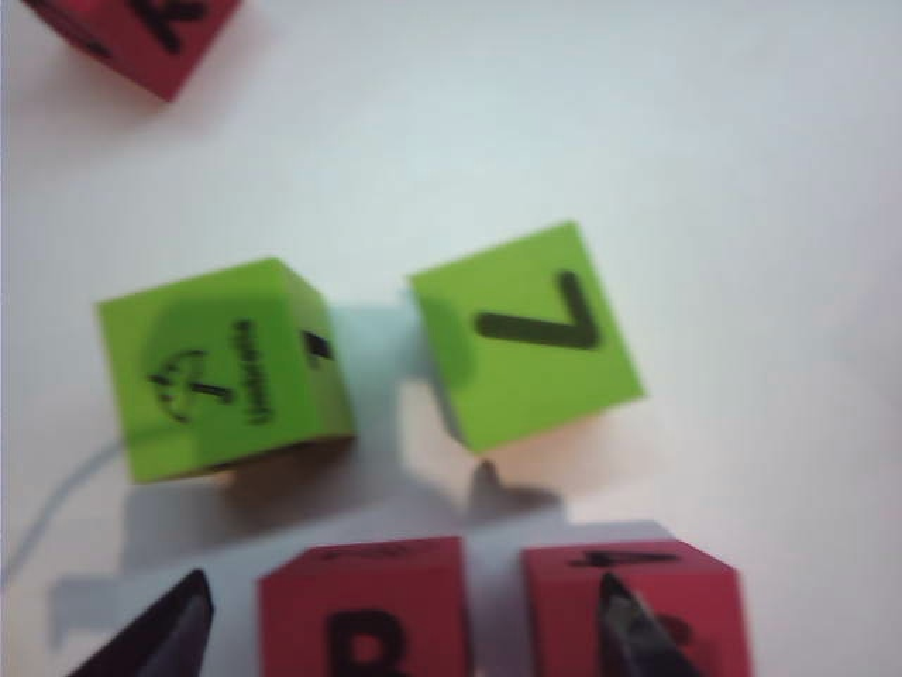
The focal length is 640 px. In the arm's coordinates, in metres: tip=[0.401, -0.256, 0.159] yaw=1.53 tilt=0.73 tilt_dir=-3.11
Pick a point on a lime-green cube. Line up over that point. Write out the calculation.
Lime-green cube: at (223, 360)
Going straight down, the gripper lands at: (446, 544)
Offset right in the image ~ -0.059 m
Offset up in the image ~ 0.048 m
Image right, in the arm's axes = (cos(yaw), sin(yaw)) = (cos(1.53), sin(1.53)) = (0.041, 0.999)
Image up, in the arm's axes = (-sin(yaw), cos(yaw)) = (-0.999, 0.041)
Move = offset right * image right + offset up * image up = -0.059 * (0.041, 0.999) + 0.048 * (-0.999, 0.041) = (-0.050, -0.057) m
New position = tip + move = (0.401, -0.256) + (-0.050, -0.057) = (0.351, -0.313) m
Distance to move = sqrt((-0.050)**2 + (-0.057)**2) = 0.076 m
Lined up to begin with (within 0.02 m)? 0.076 >= 0.02, so no
